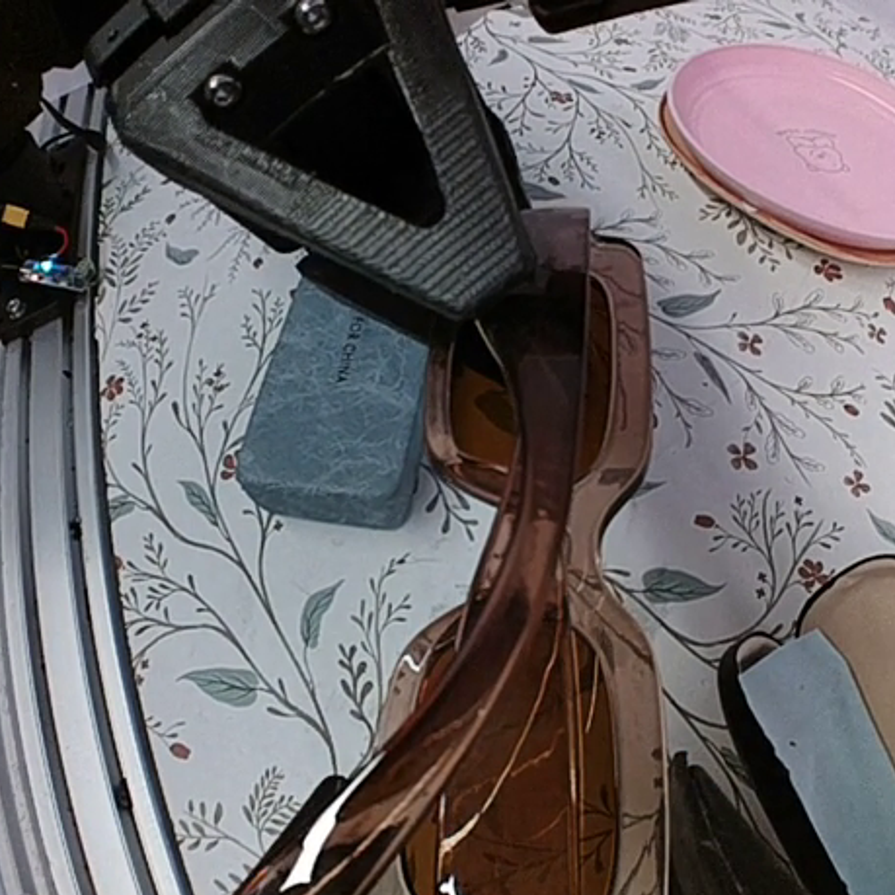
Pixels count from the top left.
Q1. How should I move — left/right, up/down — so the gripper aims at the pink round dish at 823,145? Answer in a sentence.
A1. Before approaching the pink round dish at 823,145, the arm must first move 19.9 cm to the right and 11.8 cm up.

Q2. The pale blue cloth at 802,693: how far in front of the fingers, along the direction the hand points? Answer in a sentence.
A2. The fingertips would draw even with the pale blue cloth at 802,693 after a forward move of 8.5 cm.

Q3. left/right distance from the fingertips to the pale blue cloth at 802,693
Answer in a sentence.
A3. Seen from the wrist camera, the pale blue cloth at 802,693 is offset from the fingertips by 9.9 cm to the right.

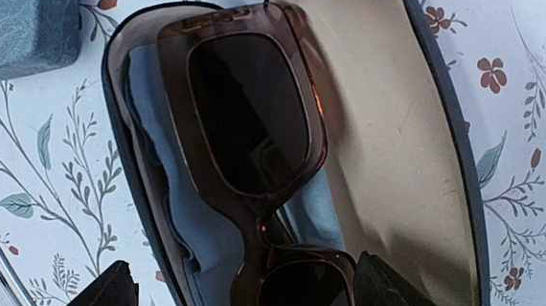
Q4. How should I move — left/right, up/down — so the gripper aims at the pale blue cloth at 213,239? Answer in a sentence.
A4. Before approaching the pale blue cloth at 213,239, the arm must first move 1.0 cm to the left and 1.3 cm up.

